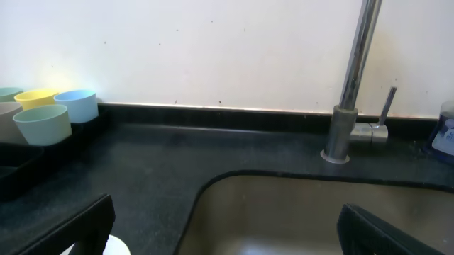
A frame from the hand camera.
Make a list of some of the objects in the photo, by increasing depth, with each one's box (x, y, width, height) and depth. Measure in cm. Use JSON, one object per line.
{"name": "black plastic tray", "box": [0, 109, 109, 92], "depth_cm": 33.1}
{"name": "sink", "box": [175, 176, 279, 79], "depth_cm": 33.2}
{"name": "metal faucet", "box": [321, 0, 76, 164], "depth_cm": 37.6}
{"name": "green cup", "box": [13, 105, 59, 41], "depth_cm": 37.7}
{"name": "dish soap bottle", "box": [426, 101, 28, 63], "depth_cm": 40.8}
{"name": "yellow cup", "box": [14, 89, 45, 21], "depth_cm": 46.2}
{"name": "blue cup", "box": [54, 89, 45, 34], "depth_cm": 46.4}

